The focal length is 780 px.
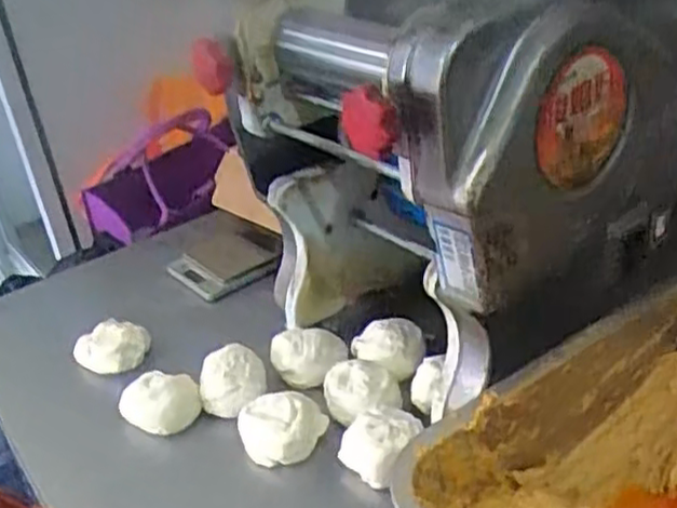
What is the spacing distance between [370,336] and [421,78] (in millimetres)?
287

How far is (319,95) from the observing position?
63.9 centimetres

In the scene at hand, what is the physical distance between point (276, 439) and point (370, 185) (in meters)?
0.266

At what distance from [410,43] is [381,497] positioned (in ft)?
1.171

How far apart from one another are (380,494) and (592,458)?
0.175 metres

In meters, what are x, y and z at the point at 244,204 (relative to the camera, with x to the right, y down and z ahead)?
(-0.121, -0.064, 1.014)

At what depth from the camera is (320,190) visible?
2.496 ft

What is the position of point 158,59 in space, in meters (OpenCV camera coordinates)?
(-0.270, -0.291, 1.176)

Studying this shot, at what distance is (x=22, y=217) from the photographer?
185.1cm

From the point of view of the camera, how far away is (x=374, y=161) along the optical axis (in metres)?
0.555

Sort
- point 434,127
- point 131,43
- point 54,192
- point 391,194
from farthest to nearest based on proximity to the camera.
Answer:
1. point 54,192
2. point 131,43
3. point 391,194
4. point 434,127

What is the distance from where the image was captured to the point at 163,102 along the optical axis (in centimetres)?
120.8

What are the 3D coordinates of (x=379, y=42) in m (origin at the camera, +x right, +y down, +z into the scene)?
(0.029, -0.147, 0.544)

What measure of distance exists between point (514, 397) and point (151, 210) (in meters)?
0.726

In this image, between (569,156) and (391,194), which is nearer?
(569,156)

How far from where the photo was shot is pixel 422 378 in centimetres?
69.9

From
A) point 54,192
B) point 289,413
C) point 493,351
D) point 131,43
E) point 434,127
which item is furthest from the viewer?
point 54,192

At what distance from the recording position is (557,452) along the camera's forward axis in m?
0.537

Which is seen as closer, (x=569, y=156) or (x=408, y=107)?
(x=408, y=107)

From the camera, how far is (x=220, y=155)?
1116mm

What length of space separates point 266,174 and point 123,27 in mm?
619

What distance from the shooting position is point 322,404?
2.372 feet

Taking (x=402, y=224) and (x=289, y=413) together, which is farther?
(x=402, y=224)
